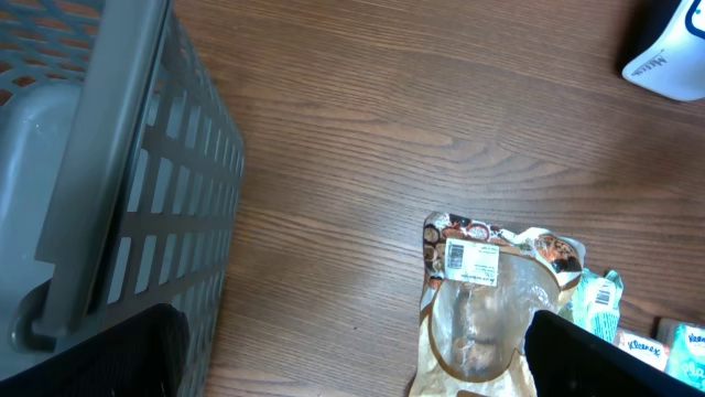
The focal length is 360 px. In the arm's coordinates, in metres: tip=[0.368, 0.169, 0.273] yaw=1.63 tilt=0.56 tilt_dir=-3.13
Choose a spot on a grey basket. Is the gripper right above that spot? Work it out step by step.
Grey basket: pixel (123, 159)
Spot straight below the gripper: (344, 259)
Error right in the picture: about -0.065 m
Error up in the picture: about 0.045 m
Picture right, in the arm's axes = (cos(yaw), sin(yaw)) = (cos(1.63), sin(1.63)) = (-0.059, 0.998)
Picture up, in the arm's axes = (-sin(yaw), cos(yaw)) = (-0.998, -0.059)
Move = error right * picture right + error up * picture up = -0.065 * (-0.059, 0.998) + 0.045 * (-0.998, -0.059) = (-0.041, -0.068) m
New position = tip + move = (0.368, 0.169) + (-0.041, -0.068) = (0.327, 0.101) m
Distance to move = sqrt((-0.041)^2 + (-0.068)^2) = 0.079 m
Lined up (within 0.02 m)? 0.079 >= 0.02, so no
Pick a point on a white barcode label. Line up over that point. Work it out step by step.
White barcode label: pixel (470, 264)
Spot straight below the gripper: (344, 259)
Error right in the picture: about 0.119 m
Error up in the picture: about 0.000 m
Picture right, in the arm's axes = (cos(yaw), sin(yaw)) = (cos(1.63), sin(1.63)) = (-0.059, 0.998)
Picture up, in the arm's axes = (-sin(yaw), cos(yaw)) = (-0.998, -0.059)
Move = error right * picture right + error up * picture up = 0.119 * (-0.059, 0.998) + 0.000 * (-0.998, -0.059) = (-0.007, 0.119) m
New position = tip + move = (0.368, 0.169) + (-0.007, 0.119) = (0.361, 0.288) m
Distance to move = sqrt((-0.007)^2 + 0.119^2) = 0.119 m
Lined up before the move (within 0.02 m)? 0.119 >= 0.02, so no
